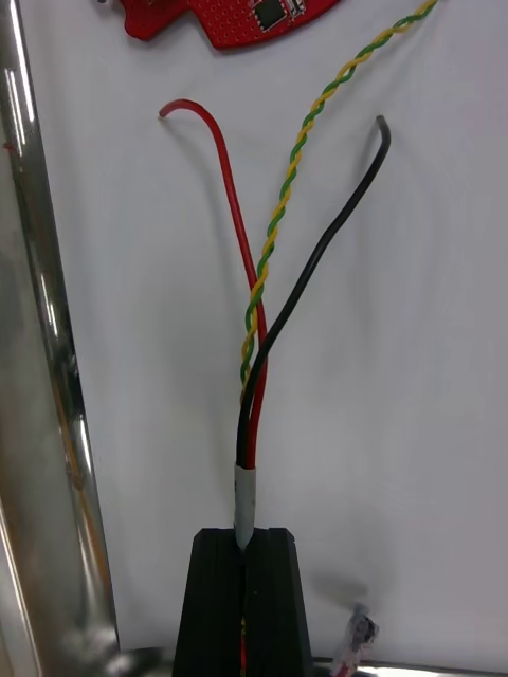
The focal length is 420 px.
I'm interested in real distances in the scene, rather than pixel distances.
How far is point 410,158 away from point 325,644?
169 millimetres

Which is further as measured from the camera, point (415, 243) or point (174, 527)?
point (174, 527)

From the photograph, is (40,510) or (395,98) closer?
(395,98)

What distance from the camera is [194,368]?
0.420ft

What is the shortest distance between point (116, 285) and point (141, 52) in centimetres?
6.0

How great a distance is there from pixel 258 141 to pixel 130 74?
0.120 feet

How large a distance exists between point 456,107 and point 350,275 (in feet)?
0.155

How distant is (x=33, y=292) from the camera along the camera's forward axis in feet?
0.390

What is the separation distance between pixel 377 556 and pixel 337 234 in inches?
4.28

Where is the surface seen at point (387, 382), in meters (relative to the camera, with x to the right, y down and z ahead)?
(0.042, 0.013, 0.123)

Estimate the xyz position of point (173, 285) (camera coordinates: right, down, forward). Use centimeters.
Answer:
(-2.1, -1.5, 12.1)

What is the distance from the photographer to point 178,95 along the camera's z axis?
0.106 meters

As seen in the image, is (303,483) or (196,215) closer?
(196,215)

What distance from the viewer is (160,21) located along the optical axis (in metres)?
0.099

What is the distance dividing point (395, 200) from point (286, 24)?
50 mm

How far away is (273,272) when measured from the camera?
0.117 m

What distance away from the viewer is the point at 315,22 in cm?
9.8

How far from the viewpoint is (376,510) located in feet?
0.447

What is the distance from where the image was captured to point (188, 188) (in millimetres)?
113

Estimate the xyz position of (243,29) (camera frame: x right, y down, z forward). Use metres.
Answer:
(0.000, -0.074, 0.099)

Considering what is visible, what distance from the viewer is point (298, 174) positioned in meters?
0.109
